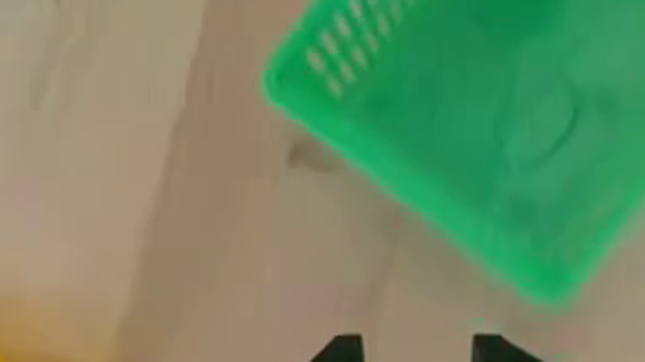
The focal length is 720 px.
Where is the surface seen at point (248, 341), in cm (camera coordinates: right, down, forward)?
(-2.8, 6.0, 26.7)

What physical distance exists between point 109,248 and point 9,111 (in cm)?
7.2

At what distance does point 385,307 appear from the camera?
26.1 centimetres

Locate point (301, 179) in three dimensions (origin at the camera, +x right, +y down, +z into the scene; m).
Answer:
(-0.008, 0.000, 0.276)

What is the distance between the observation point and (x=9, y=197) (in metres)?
0.294

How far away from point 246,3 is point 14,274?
0.142 m

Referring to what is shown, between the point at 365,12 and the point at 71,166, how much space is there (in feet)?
0.441

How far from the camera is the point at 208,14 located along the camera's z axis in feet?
0.964

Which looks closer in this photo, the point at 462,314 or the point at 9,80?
the point at 462,314

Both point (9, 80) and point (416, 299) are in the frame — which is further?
point (9, 80)

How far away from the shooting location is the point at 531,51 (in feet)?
0.892

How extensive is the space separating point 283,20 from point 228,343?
0.126 meters

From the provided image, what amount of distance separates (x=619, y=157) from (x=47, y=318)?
0.227 metres

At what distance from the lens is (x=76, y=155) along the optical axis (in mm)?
292

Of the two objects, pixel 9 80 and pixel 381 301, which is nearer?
pixel 381 301

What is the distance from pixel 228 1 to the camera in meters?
0.293

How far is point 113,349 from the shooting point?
0.275m

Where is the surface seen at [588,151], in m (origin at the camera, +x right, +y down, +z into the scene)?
(0.097, -0.011, 0.263)

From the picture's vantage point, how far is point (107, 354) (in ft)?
0.903

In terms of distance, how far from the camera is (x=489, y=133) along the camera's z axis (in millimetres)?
270

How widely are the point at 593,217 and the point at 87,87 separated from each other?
0.203m
